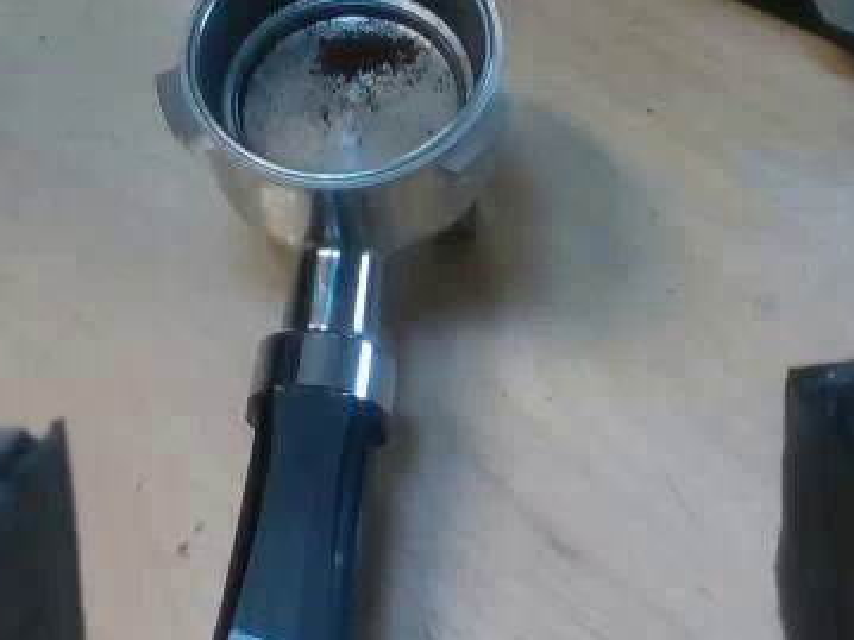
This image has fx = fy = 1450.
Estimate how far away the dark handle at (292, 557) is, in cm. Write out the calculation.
Physical size ≈ 2.0 cm
Edges: (234, 550), (355, 566)
Size in pixels = √((355 − 234)² + (566 − 550)²) = 122 px
Distance = focal length × physical size ÷ size in pixels = 1450 × 2.0 ÷ 122 = 23.8 cm
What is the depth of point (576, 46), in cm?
34.8
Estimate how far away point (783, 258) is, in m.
0.310
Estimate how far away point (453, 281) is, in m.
0.311
